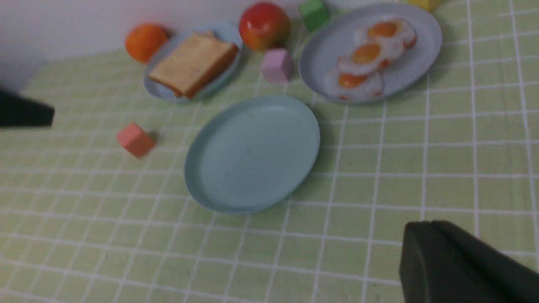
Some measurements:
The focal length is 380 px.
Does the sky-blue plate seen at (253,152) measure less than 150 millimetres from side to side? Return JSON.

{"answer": false}

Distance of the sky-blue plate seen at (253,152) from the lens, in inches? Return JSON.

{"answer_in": 19.8}

